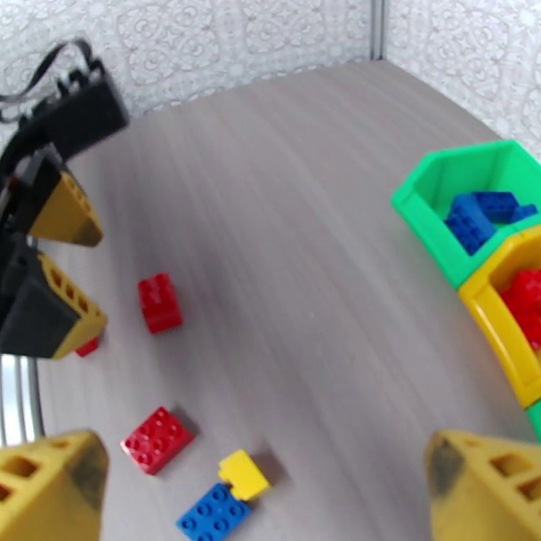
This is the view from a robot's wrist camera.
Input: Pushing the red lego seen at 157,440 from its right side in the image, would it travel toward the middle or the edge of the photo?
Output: the edge
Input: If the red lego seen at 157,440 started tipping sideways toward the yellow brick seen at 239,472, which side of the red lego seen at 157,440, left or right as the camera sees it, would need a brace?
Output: right
